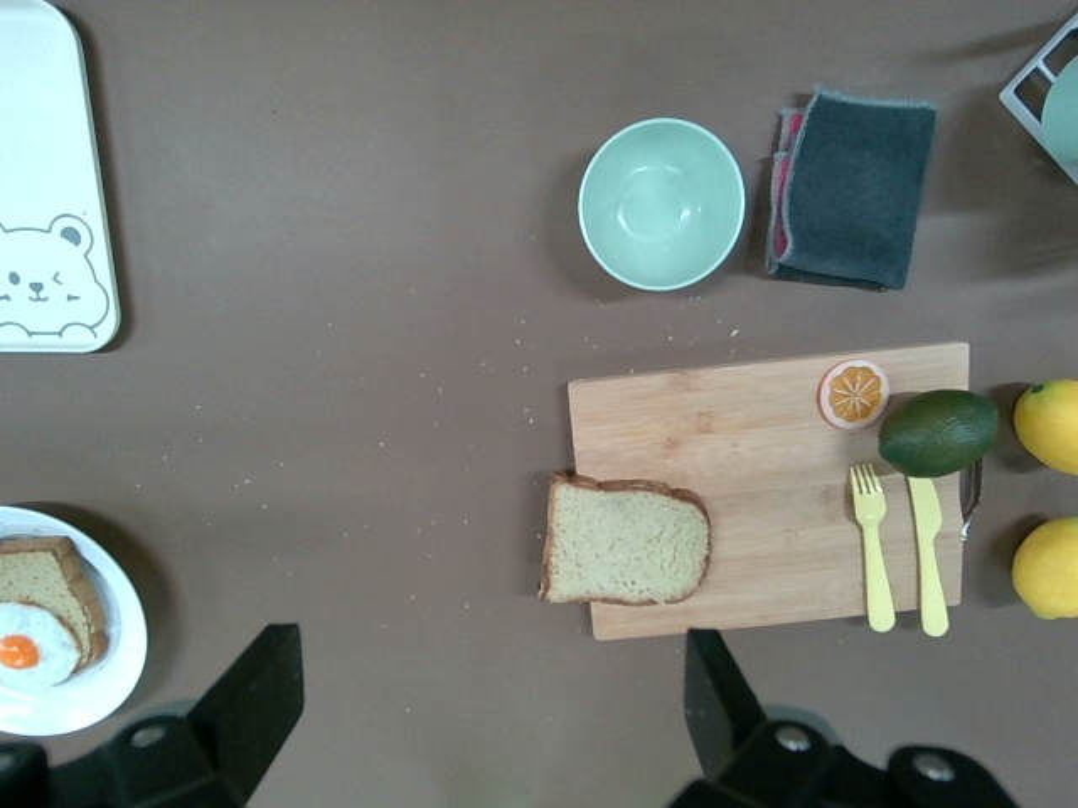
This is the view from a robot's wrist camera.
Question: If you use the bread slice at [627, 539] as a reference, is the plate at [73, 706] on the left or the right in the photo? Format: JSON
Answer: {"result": "left"}

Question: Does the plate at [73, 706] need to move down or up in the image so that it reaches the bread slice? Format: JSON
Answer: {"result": "up"}

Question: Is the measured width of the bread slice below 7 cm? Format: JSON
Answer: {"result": false}

